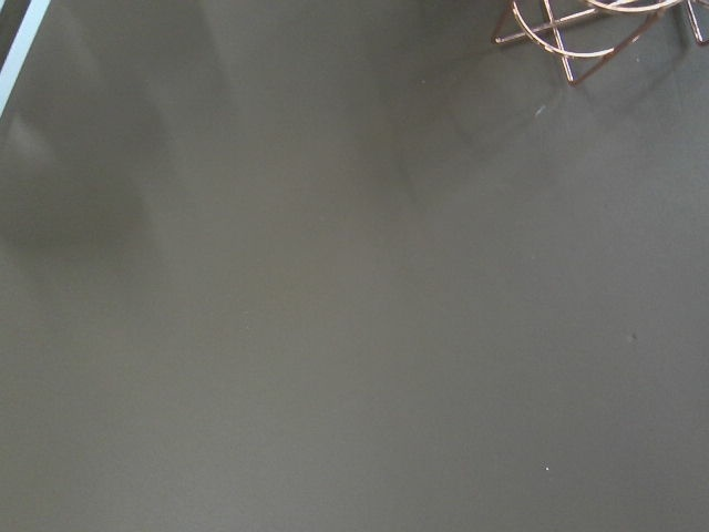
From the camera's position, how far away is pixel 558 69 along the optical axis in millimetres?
352

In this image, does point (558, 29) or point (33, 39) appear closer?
point (558, 29)

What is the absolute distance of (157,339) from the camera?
375 mm

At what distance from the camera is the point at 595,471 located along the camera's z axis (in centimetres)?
36.0

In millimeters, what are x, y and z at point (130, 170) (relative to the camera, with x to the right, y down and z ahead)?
(-162, -71, 372)

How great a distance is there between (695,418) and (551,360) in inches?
4.20

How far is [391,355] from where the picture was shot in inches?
14.39

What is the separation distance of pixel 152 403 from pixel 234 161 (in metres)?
0.187

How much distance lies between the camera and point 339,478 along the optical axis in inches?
14.60

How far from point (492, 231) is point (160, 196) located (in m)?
0.238

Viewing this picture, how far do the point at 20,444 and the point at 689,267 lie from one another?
499mm

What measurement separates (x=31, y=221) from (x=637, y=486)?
1.555ft

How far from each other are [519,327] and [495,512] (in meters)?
0.133

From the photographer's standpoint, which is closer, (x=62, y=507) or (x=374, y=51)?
(x=374, y=51)

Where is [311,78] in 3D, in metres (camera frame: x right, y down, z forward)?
(-0.030, -0.134, 0.362)

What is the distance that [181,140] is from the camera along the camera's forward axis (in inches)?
14.53

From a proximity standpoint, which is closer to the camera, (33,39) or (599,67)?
(599,67)

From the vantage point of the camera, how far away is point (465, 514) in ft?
1.203

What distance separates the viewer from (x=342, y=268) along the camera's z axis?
1.198 feet

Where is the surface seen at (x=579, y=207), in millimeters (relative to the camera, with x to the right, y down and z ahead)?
(155, -42, 354)

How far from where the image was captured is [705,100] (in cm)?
34.7
